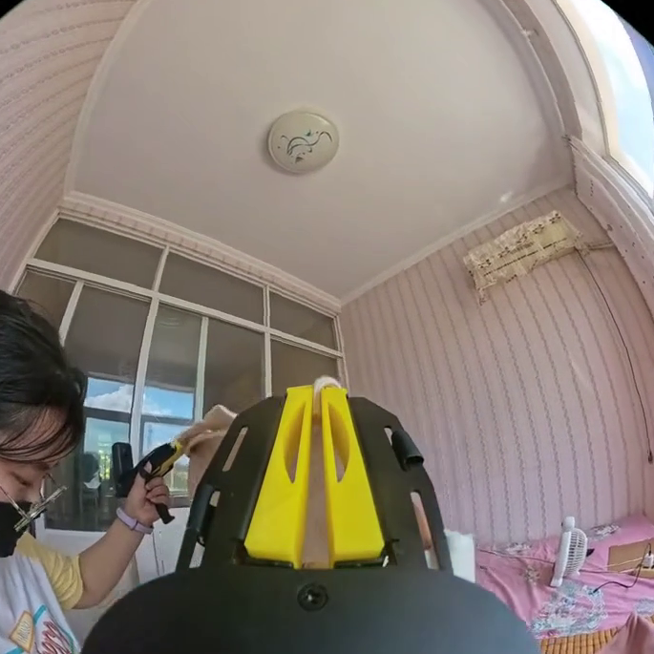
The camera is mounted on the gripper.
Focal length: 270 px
how far away is point column 534, row 540 from the camera in this shot
Answer in metres. about 1.05 m
Distance of point column 369, row 304 from the lens (metres)? about 2.88 m
Judging from the image, how far is point column 369, row 304 from point column 231, row 174 (metres)? about 1.82 m
